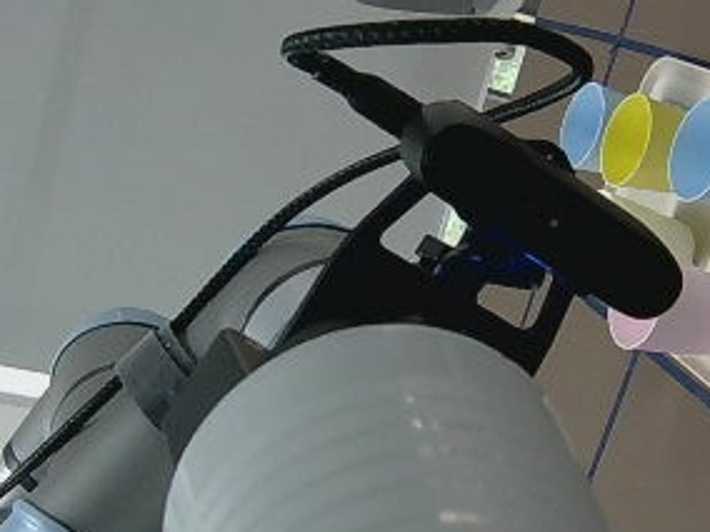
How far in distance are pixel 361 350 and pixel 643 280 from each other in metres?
0.160

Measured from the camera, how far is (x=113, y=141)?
2321mm

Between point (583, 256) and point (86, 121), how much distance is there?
82.32 inches

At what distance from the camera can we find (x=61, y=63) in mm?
2265

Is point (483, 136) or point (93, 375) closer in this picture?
point (483, 136)

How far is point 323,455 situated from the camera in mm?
166

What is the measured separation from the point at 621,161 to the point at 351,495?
83.2 cm

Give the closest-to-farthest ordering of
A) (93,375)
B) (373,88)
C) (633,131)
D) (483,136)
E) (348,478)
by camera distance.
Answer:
(348,478)
(483,136)
(373,88)
(93,375)
(633,131)

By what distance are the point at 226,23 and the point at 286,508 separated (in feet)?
7.212

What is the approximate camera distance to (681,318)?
32.90 inches

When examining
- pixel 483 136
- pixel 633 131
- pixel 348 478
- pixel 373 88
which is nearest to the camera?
pixel 348 478

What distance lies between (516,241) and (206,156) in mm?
2077

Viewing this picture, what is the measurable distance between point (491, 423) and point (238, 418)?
39 millimetres

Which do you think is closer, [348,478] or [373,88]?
[348,478]

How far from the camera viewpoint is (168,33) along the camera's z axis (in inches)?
89.53

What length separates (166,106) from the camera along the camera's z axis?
2315 millimetres

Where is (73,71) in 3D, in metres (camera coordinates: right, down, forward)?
(-0.546, -0.379, 2.271)

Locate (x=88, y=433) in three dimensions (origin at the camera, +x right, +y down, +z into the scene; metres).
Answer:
(-0.100, 0.063, 0.435)

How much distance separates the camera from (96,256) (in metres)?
2.385

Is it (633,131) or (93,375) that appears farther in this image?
(633,131)

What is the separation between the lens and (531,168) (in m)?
0.310

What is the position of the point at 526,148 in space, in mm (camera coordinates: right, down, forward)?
(46, -31, 312)

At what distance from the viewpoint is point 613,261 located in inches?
12.61
